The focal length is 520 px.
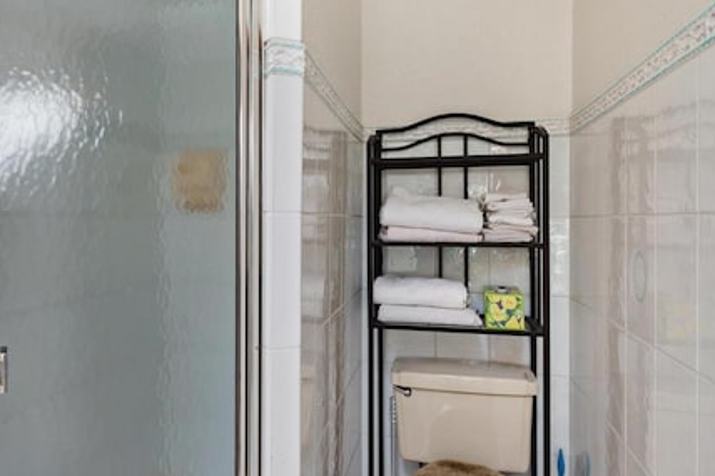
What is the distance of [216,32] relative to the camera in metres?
1.03

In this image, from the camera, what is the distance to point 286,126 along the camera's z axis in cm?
109

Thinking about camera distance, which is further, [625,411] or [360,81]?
[360,81]

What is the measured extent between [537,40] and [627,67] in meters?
0.65

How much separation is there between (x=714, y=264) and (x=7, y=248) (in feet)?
3.87

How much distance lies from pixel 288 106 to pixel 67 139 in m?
0.45

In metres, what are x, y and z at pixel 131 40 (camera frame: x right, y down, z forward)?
(-0.44, -0.38, 0.95)

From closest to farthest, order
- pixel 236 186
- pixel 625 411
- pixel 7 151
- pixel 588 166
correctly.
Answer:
pixel 7 151
pixel 236 186
pixel 625 411
pixel 588 166

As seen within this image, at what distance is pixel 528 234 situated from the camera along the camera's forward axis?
1.72 meters

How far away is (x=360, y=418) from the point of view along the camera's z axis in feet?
6.28

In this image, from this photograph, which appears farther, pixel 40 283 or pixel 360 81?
pixel 360 81

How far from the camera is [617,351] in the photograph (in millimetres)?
1389

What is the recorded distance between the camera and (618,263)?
138 centimetres

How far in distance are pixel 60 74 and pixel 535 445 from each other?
1795 mm

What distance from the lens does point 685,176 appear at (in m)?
0.99

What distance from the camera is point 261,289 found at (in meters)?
1.09

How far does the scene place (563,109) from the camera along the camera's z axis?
1.90 meters

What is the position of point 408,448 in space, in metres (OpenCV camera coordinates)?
(0.16, 0.70, 1.78)

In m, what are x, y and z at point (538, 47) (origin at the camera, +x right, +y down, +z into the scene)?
(0.63, -0.68, 1.90)

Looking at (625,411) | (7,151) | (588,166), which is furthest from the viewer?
(588,166)

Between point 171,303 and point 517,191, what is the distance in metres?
1.31

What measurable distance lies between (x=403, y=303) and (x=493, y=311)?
0.29 metres

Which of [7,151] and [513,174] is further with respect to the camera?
[513,174]
